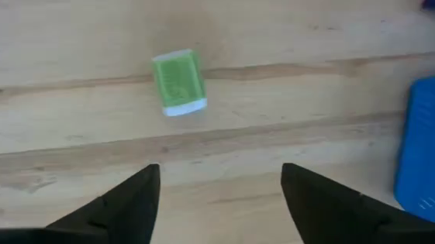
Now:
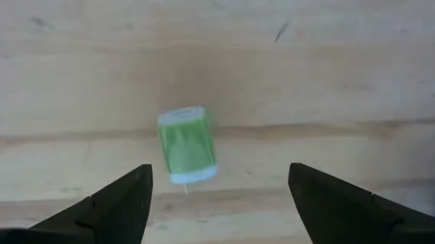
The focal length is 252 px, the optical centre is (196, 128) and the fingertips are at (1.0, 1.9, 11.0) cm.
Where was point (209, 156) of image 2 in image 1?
[199, 89]
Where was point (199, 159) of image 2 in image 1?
[191, 92]
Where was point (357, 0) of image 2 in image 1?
out of view
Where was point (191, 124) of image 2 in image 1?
[181, 60]
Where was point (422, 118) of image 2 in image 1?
[382, 55]
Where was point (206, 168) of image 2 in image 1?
[197, 101]
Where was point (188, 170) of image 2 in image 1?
[180, 103]
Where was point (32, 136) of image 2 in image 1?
[35, 85]
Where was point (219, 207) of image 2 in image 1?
[211, 147]
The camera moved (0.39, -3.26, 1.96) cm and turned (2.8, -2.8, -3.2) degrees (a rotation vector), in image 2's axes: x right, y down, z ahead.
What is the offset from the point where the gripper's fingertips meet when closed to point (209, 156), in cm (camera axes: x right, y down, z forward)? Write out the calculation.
Match in image 1: (199, 89)
Lens distortion: small
Without the rotation = (199, 89) rotated by (-2.8, 2.8, 3.2) degrees = (213, 102)
Parallax in y = 102 - 156 = -54 px
Pixels from centre = 102 - 128 = -26 px
Depth = (focal length × move down - pixels from centre × move ahead) / parallax = (252 × (-3.26) - (-26) × 1.96) / (-54) = (-821.52 - (-50.96)) / (-54) = -770.56 / (-54) = 14.3 cm
Right of the camera = (x - centre x) × depth / focal length = (209 - 196) × 14.3 / 252 = 0.7 cm
Down from the camera = (y - centre y) × depth / focal length = (156 - 128) × 14.3 / 252 = 1.6 cm
Offset = (right, down, depth) - fingertips = (0.7, 1.6, 14.3) - (1.0, 1.9, 11.0) = (-0.3, -0.3, 3.3) cm
Would the fingertips close on that exact spot? no
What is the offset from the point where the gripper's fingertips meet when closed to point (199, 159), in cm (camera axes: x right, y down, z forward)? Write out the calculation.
Match in image 1: (191, 92)
Lens distortion: small
Without the rotation = (191, 92) rotated by (-2.8, 2.8, 3.2) degrees = (205, 105)
Parallax in y = 105 - 159 = -54 px
Pixels from centre = 105 - 128 = -23 px
Depth = (focal length × move down - pixels from centre × move ahead) / parallax = (252 × (-3.26) - (-23) × 1.96) / (-54) = (-821.52 - (-45.08)) / (-54) = -776.44 / (-54) = 14.4 cm
Right of the camera = (x - centre x) × depth / focal length = (199 - 196) × 14.4 / 252 = 0.2 cm
Down from the camera = (y - centre y) × depth / focal length = (159 - 128) × 14.4 / 252 = 1.8 cm
Offset = (right, down, depth) - fingertips = (0.2, 1.8, 14.4) - (1.0, 1.9, 11.0) = (-0.8, -0.1, 3.4) cm
Would the fingertips close on that exact spot? no
